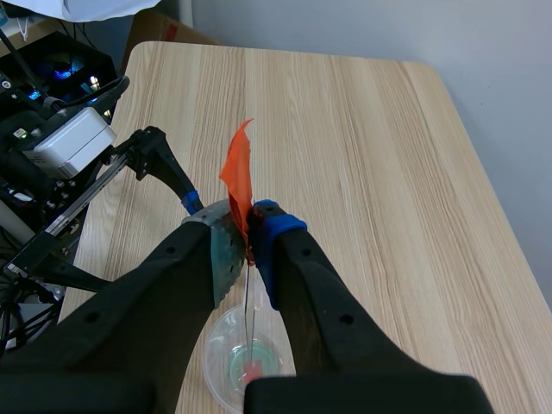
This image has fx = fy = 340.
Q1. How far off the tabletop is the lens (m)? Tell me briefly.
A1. It's 0.398 meters up.

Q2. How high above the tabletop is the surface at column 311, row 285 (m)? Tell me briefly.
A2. Its height is 0.325 meters.

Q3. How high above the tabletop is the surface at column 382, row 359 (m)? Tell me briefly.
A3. Its height is 0.338 meters.

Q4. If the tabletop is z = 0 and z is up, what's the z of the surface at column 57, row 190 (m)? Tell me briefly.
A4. It's 0.164 meters up.

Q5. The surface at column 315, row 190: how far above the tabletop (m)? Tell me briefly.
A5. Its height is 0.000 meters.

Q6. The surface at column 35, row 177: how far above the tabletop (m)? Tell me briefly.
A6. Its height is 0.176 meters.

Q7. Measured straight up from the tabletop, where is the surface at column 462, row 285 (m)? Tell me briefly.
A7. It's 0.000 meters up.

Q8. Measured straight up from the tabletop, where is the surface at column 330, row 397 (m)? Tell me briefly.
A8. It's 0.349 meters up.

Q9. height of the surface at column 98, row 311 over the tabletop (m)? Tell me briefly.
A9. Its height is 0.328 meters.

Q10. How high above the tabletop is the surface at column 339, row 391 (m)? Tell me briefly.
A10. It's 0.349 meters up.

